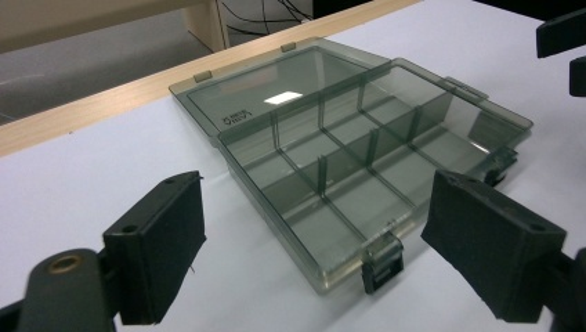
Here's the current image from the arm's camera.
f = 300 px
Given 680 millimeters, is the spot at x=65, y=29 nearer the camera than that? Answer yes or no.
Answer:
No.
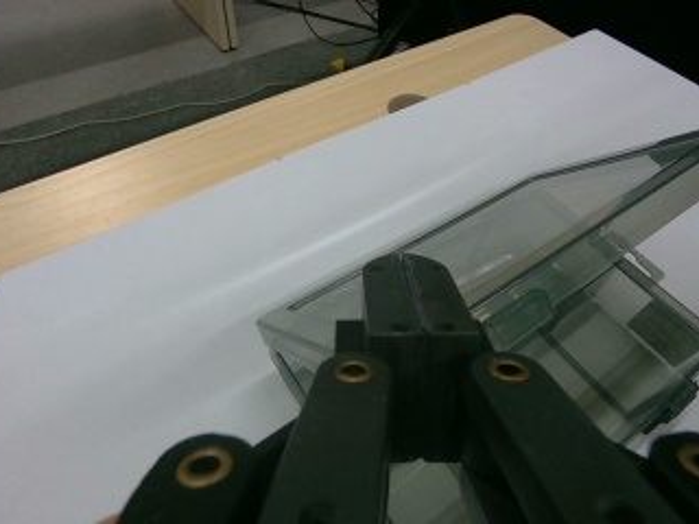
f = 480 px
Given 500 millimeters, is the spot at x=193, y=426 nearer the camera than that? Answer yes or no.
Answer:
Yes.
